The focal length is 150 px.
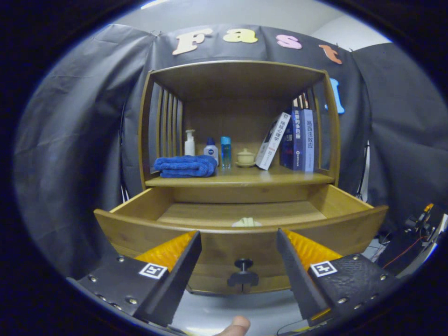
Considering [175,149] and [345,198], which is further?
[175,149]

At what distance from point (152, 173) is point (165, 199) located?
10.5 centimetres

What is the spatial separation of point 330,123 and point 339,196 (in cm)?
24.5

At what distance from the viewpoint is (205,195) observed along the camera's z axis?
0.50 m

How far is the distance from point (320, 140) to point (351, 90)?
0.78 metres

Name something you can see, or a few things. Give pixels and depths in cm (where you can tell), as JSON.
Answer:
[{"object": "small dark knob", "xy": [242, 265]}, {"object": "white pump bottle", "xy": [190, 143], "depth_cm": 63.5}, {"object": "folded blue towel", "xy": [186, 165], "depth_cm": 41.8}, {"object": "wooden countertop", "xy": [241, 178], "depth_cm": 41.1}, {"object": "lidded pale cup", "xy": [245, 157], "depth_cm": 58.9}]

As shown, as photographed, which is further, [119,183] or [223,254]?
[119,183]

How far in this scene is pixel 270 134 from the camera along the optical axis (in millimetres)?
577

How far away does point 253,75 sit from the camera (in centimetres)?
41.0

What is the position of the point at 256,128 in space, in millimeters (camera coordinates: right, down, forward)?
(149, -219, 686)

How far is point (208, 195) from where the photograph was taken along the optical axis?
50.2 cm

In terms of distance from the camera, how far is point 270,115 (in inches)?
26.47

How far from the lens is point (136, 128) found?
67.5 centimetres

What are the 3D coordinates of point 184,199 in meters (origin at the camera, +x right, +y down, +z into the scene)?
(-0.142, 0.123, 0.515)

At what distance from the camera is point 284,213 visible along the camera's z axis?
0.40 m

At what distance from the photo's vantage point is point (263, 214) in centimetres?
41.4

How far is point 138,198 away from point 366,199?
147.0 cm

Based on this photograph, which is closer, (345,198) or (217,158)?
(345,198)
